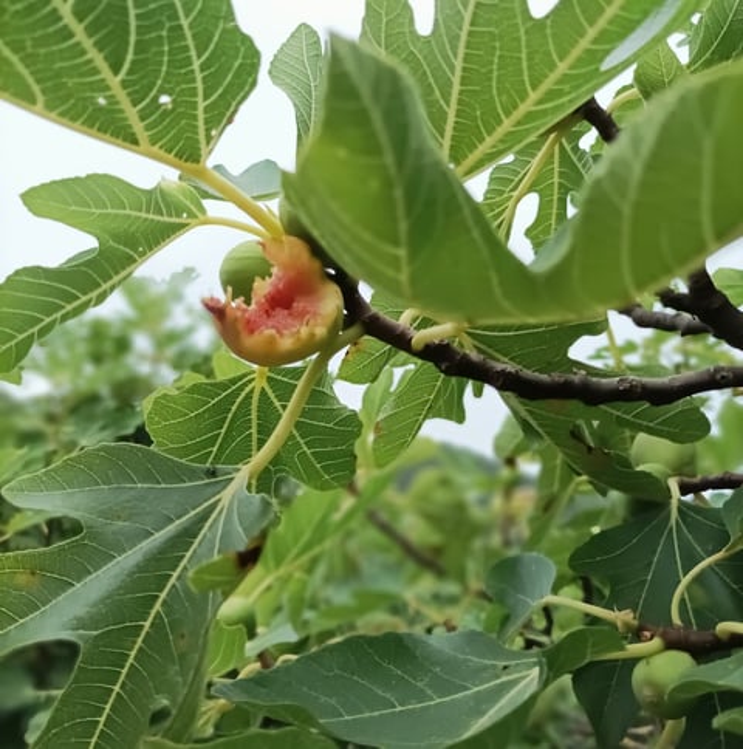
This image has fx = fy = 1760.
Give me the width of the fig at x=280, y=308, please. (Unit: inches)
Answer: 1.9
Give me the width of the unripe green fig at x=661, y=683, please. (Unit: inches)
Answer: 1.1
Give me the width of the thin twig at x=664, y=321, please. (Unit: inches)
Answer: 0.3
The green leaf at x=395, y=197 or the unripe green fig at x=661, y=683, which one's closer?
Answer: green leaf
